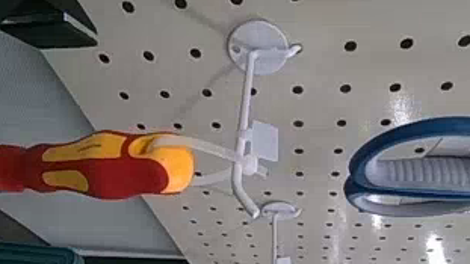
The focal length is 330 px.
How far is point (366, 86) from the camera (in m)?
0.196
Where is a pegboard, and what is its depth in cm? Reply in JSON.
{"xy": [420, 52], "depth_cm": 17.4}
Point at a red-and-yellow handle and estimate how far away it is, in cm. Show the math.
Position in the image: (108, 166)
Opposite edges: (89, 136), (89, 195)
Size in pixels = 195 − 136 = 59 px
Actual size ≈ 2.5 cm
Depth = focal length × actual size ÷ size in pixels = 330 × 2.5 ÷ 59 = 14.0 cm
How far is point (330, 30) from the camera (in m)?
0.170
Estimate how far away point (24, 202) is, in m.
0.428
